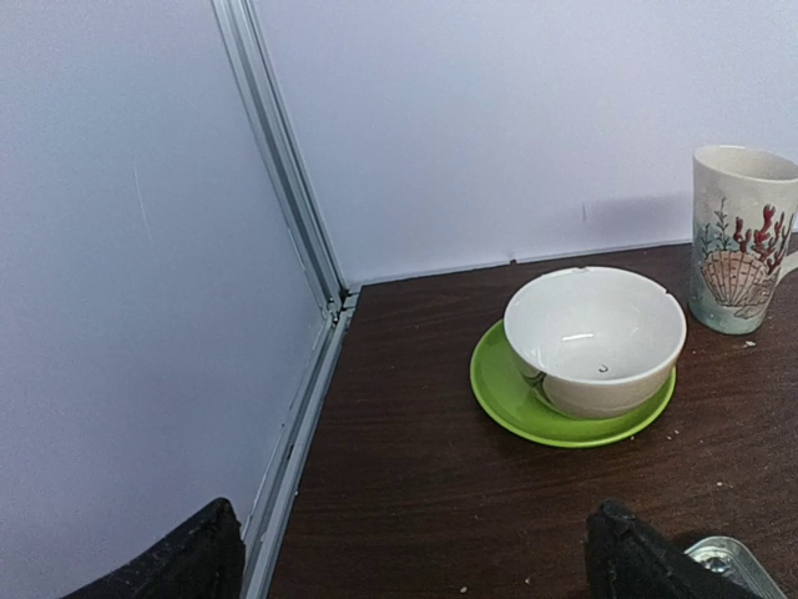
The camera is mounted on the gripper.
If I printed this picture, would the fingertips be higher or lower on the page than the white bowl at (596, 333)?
lower
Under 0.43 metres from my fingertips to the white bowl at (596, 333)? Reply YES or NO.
YES
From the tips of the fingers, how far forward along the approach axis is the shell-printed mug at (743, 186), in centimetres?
approximately 16.7 centimetres
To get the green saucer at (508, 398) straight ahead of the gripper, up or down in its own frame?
down
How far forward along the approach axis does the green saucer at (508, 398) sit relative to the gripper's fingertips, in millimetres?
approximately 171 millimetres
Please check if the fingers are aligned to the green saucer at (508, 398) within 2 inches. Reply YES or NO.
NO
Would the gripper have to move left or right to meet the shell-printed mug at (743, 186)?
right
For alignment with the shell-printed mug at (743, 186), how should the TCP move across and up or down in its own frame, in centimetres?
right by 22.2 centimetres and up by 7.6 centimetres
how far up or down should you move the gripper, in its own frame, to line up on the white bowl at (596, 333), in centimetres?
down by 4.8 centimetres
